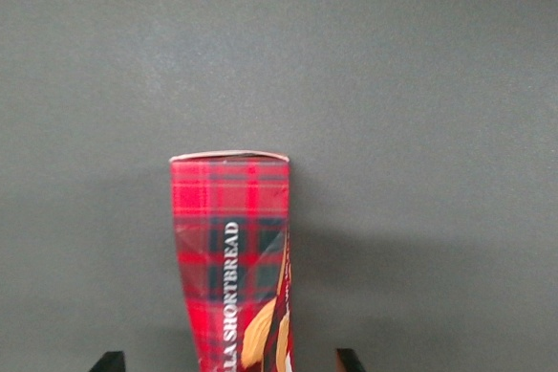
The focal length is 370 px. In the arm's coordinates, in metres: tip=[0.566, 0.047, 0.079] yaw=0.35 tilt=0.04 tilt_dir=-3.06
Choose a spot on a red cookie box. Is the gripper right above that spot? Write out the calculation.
Red cookie box: pixel (233, 316)
Going straight down, the gripper lands at: (227, 353)
Error right in the image ≈ 0.006 m
Error up in the image ≈ 0.029 m
Image right, in the arm's axes = (cos(yaw), sin(yaw)) = (cos(0.35), sin(0.35)) = (0.939, 0.343)
Image up, in the arm's axes = (-sin(yaw), cos(yaw)) = (-0.343, 0.939)
Move = error right × image right + error up × image up = 0.006 × (0.939, 0.343) + 0.029 × (-0.343, 0.939) = (-0.004, 0.029) m
New position = tip + move = (0.566, 0.047) + (-0.004, 0.029) = (0.562, 0.076) m
Distance to move = √((-0.004)² + 0.029²) = 0.029 m
Lined up (within 0.02 m)? 0.029 ≥ 0.02, so no
